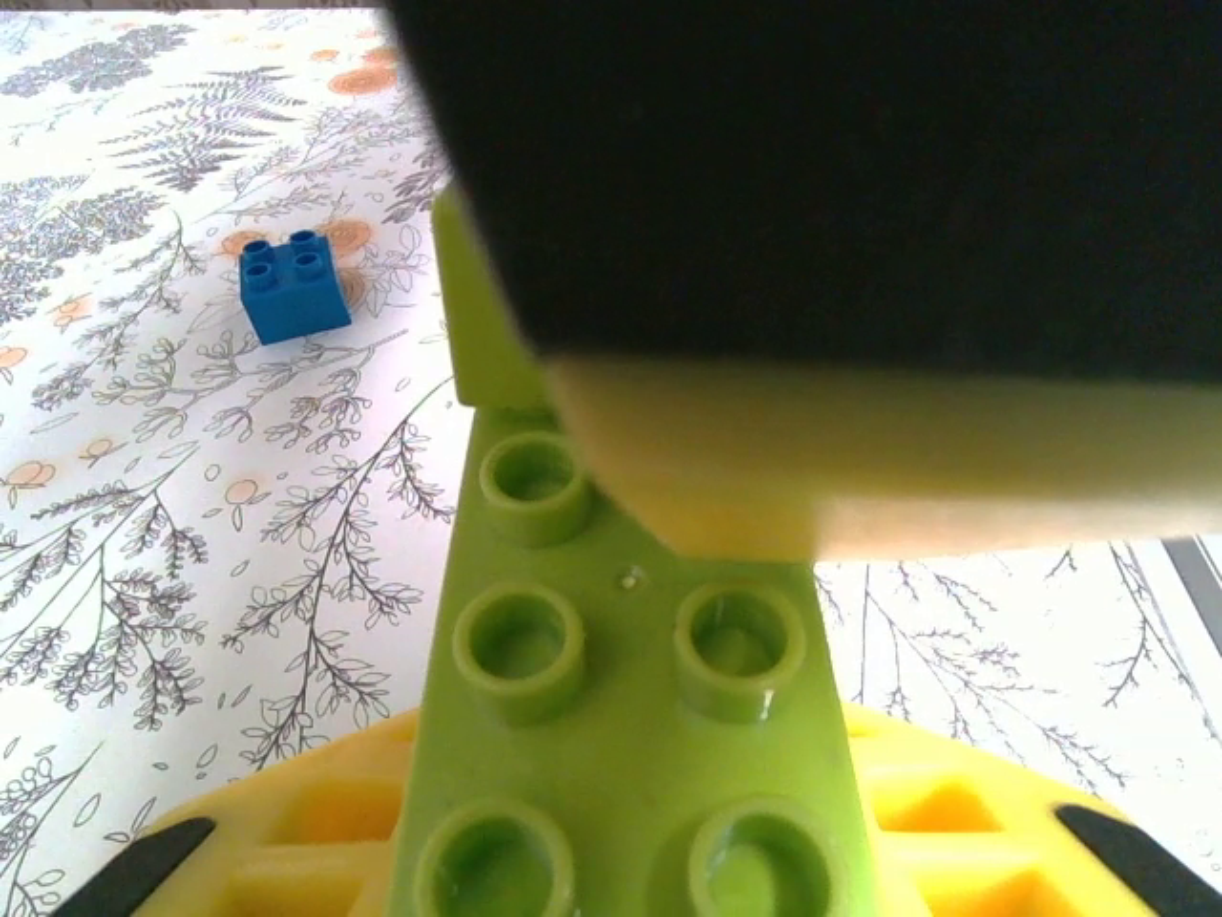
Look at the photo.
> I need the width of the blue brick @ x=291, y=285.
Options: 3cm | 2cm | 1cm
3cm
> What's the range from the camera to the blue brick @ x=291, y=285?
Options: 14cm | 25cm | 8cm
25cm
